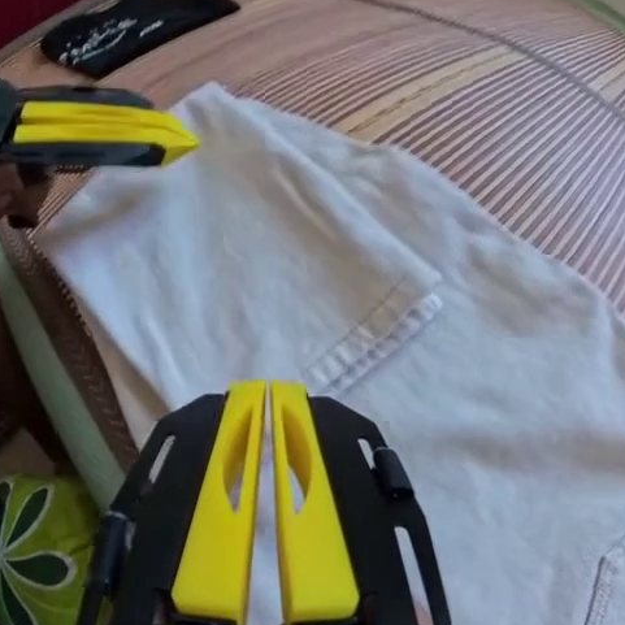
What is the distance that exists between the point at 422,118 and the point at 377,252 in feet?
0.82

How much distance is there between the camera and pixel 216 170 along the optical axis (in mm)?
357

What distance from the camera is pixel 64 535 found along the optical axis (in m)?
0.35

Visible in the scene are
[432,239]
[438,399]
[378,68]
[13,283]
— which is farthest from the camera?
[378,68]

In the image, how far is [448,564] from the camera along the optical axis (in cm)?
21.6

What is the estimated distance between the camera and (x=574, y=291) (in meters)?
0.29

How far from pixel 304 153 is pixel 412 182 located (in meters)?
0.12

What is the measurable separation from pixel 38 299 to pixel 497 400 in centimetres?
50.2

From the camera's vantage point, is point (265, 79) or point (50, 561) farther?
point (265, 79)

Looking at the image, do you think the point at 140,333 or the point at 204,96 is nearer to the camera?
the point at 140,333

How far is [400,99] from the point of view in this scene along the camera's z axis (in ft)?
1.51

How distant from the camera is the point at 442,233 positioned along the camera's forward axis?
322 mm

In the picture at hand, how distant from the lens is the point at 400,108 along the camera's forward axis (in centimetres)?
45.0

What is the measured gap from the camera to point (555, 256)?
1.109 ft

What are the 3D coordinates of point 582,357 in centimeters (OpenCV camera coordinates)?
(23.4, 2.7, 26.9)

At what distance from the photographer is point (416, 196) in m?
0.34

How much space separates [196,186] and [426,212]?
0.22 meters

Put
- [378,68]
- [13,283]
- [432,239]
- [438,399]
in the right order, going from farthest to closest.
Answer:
[378,68] > [13,283] > [432,239] > [438,399]

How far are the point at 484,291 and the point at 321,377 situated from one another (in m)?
0.15

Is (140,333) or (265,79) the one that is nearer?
(140,333)

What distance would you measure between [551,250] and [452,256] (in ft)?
0.43

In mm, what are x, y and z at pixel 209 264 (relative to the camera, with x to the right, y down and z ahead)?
(-93, -46, 329)

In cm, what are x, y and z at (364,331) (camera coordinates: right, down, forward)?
(4.1, 1.5, 29.0)
